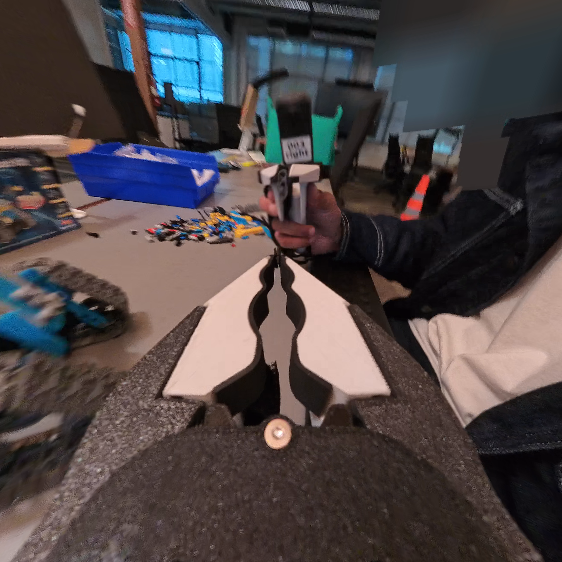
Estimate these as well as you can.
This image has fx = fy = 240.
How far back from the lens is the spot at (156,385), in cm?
About 6.5cm.
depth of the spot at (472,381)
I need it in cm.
It's 24.5cm away.
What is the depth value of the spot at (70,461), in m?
Estimated at 0.157m.
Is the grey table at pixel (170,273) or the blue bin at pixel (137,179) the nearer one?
Pretty sure it's the grey table.
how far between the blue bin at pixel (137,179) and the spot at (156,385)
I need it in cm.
It's about 63.1cm.
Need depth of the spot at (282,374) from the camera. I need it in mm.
232mm or so.
